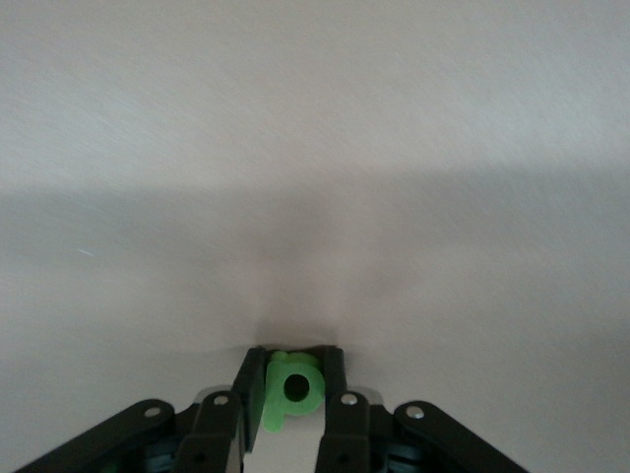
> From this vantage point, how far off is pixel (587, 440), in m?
About 0.163 m
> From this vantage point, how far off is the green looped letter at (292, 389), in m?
About 0.156 m
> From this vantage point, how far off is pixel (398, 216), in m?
About 0.147 m
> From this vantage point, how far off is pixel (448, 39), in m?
About 0.136 m
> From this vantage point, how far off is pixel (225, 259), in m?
About 0.152 m
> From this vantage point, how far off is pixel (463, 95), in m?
About 0.139 m
